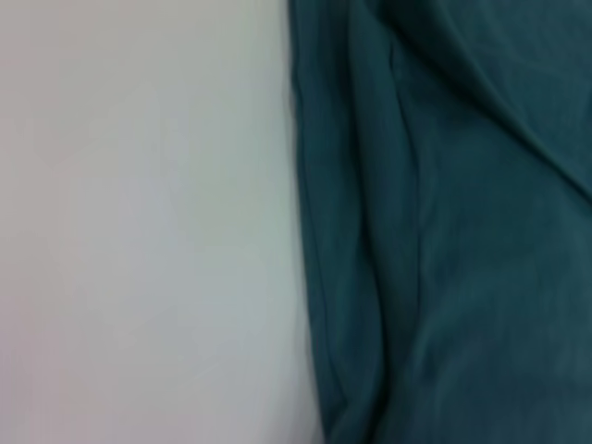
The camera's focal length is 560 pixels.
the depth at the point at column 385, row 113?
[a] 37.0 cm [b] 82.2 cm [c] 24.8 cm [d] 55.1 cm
c
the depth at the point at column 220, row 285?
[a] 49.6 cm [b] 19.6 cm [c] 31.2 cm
b
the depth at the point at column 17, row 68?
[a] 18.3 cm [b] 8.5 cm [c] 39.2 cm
a
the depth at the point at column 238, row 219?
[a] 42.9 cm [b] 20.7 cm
b
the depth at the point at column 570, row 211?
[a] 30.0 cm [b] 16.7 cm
a
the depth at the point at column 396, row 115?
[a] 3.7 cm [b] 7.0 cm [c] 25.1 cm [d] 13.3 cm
c
